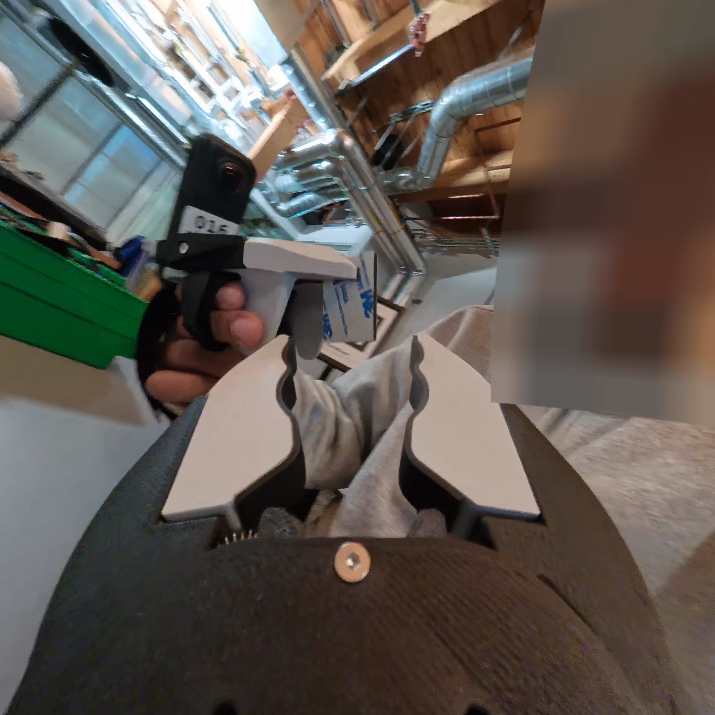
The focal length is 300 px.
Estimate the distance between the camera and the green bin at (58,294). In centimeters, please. 32
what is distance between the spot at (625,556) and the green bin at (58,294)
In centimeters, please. 47
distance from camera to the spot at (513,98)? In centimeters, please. 162
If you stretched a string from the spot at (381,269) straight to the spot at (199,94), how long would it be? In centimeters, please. 304
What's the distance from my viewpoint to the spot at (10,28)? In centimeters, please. 413
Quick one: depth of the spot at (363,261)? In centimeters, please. 14
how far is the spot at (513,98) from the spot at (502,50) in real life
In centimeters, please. 87
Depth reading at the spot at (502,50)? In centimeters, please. 208
